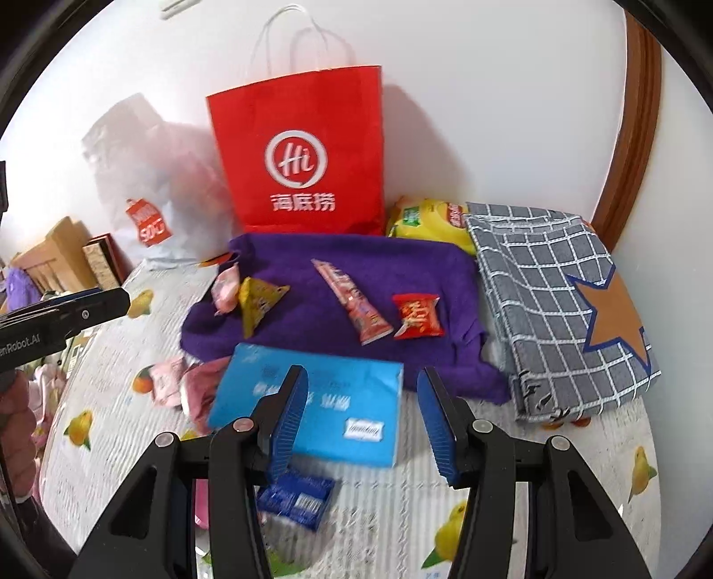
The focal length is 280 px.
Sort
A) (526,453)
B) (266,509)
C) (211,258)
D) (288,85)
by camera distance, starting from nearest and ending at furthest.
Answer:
1. (526,453)
2. (266,509)
3. (288,85)
4. (211,258)

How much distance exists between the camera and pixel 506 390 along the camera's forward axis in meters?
0.246

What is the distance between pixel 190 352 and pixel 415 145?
0.444 metres

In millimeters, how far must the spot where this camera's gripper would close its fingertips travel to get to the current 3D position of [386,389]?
85

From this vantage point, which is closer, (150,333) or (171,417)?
(171,417)

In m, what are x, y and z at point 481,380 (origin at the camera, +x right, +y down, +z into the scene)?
(0.114, 0.074, 0.237)

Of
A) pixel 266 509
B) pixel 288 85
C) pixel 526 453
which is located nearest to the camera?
pixel 526 453

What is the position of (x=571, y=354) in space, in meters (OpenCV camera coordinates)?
(0.245, 0.060, 0.247)

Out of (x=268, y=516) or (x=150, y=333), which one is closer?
(x=268, y=516)

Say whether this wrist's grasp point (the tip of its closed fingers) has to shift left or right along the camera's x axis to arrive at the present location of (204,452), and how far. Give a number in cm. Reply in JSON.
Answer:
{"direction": "left", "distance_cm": 4.9}

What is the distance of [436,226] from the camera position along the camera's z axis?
1.293ft

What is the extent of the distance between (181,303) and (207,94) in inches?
14.21

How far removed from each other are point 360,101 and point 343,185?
0.383 feet

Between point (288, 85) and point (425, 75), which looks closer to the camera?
point (288, 85)

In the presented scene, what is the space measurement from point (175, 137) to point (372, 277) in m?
0.387

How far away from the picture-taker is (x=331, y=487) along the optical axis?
0.196 meters

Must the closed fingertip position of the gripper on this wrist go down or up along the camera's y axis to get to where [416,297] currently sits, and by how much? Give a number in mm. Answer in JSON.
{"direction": "up", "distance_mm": 43}

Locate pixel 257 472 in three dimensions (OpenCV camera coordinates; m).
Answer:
(-0.029, 0.047, 0.061)

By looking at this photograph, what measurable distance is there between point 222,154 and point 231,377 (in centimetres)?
30.2

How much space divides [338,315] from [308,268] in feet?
0.332

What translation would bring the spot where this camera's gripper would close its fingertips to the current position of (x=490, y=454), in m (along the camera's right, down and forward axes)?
(0.034, 0.005, -0.068)

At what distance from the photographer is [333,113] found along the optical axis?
0.865ft

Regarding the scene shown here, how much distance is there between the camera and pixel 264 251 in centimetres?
41.2

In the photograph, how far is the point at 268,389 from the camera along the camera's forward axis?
0.205 meters

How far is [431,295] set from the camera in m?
0.332

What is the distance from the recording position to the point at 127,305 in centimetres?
13.3

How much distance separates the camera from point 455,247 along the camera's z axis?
36.7 cm
